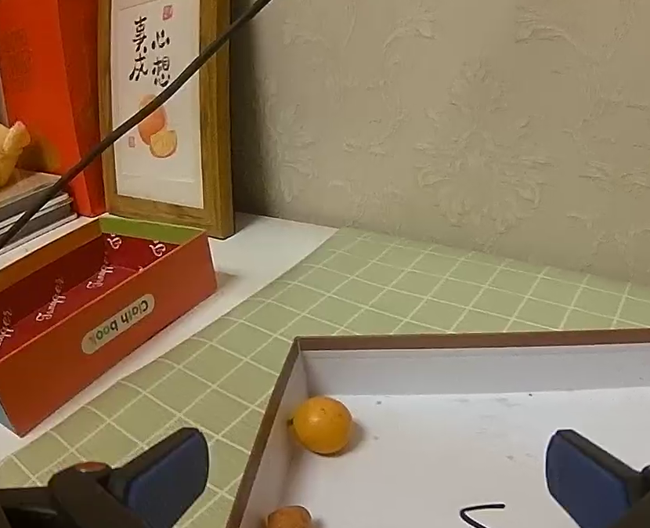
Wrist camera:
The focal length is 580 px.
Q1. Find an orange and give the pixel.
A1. (322,425)

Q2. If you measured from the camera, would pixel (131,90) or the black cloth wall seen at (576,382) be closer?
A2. no black cloth wall in view

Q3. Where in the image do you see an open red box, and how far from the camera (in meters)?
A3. (81,316), 0.408 m

